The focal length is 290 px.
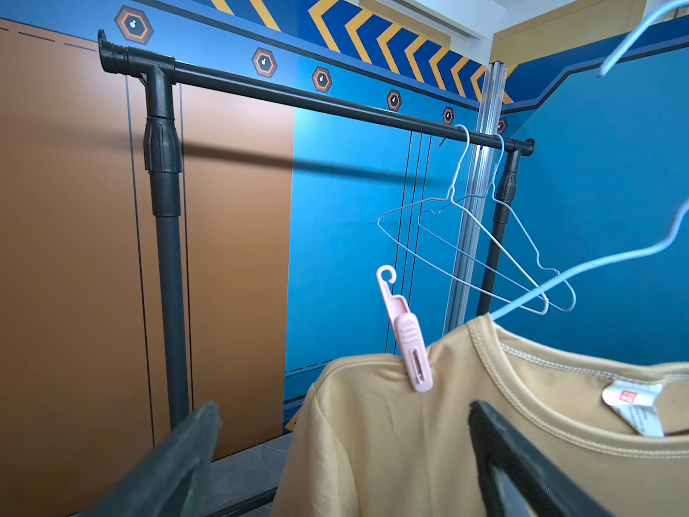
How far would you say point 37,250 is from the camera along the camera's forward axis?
1.429ft

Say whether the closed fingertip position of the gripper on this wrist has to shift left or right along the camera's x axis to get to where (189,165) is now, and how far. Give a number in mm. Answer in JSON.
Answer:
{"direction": "left", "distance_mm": 275}

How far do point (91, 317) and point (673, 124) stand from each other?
3.631 feet

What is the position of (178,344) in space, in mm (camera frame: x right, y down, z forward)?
(-194, 93, 340)

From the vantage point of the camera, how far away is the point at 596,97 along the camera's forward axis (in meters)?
0.641

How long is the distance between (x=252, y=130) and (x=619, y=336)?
2.874ft

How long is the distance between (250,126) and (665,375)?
61.1 cm

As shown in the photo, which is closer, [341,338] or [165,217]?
[165,217]

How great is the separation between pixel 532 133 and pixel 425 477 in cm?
84.9

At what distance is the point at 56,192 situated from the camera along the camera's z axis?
1.416 feet

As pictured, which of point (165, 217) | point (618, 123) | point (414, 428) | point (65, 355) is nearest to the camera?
point (414, 428)

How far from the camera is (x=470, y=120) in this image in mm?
845

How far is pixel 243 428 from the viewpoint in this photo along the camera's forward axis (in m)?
0.694

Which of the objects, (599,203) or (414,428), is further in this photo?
(599,203)

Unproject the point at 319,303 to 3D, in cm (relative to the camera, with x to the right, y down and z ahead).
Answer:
(-6.4, 10.3, 72.3)

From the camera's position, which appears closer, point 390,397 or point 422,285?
point 390,397

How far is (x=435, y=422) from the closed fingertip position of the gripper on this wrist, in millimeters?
123

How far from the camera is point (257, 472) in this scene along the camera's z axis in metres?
0.638

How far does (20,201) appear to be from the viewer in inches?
16.34

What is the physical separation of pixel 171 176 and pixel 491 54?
305.1 centimetres

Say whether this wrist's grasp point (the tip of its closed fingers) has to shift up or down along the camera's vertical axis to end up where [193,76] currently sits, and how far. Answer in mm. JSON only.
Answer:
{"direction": "up", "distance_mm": 221}

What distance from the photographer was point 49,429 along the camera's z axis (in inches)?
19.61

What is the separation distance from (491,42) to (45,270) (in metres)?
3.196

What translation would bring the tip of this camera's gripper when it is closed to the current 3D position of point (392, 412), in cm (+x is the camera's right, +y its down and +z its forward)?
(3.2, 4.8, 10.1)

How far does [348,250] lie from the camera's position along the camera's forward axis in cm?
73.2

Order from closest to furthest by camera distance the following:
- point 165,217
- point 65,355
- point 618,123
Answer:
point 165,217, point 65,355, point 618,123

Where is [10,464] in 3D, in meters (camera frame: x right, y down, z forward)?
(-0.547, 0.316, 0.482)
